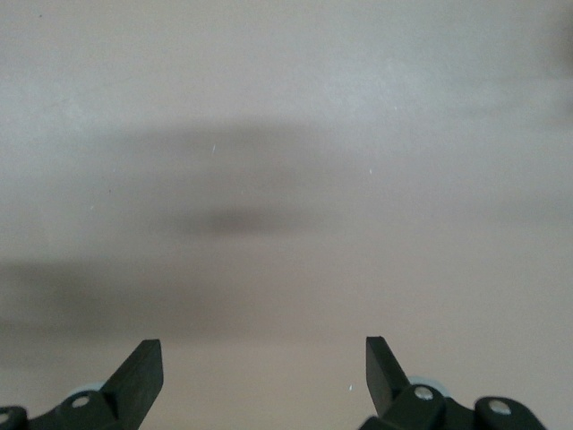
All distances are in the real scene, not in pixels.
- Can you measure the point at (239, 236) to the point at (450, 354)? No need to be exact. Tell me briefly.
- ~343 mm
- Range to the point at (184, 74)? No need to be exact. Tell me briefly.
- 402 mm, roughly.
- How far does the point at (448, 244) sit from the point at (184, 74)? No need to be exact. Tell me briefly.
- About 386 mm apart.
